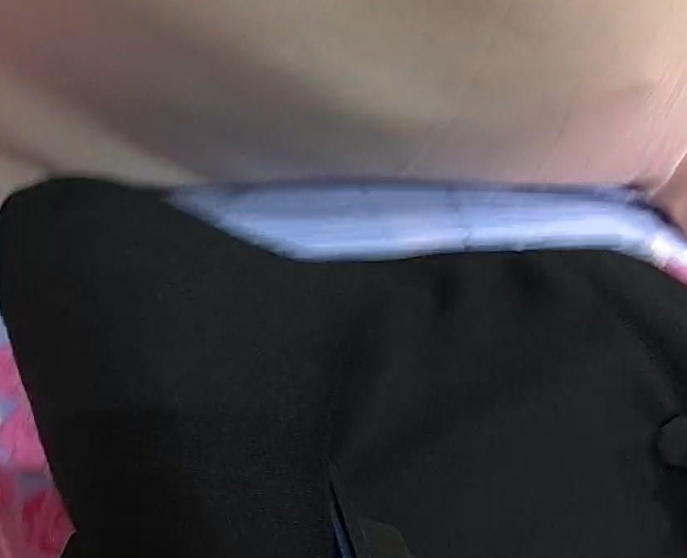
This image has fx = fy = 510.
**Could you check which is nearer to the camera, the spot at pixel x=418, y=220 or the point seen at x=149, y=6?**
The point seen at x=149, y=6

**Estimate depth: the spot at pixel x=522, y=203. Give it in inches. A rough figure will do.**
15 inches

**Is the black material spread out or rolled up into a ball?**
Spread out

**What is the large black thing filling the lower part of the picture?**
It is a piece of black cloth that looks like a garment.

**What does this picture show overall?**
A close-up, slightly blurry view of a large piece of black fabric with a pale bluish strip along its top edge, a beige surface above it and pink patterned areas at the sides.

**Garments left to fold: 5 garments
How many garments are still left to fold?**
5 garments

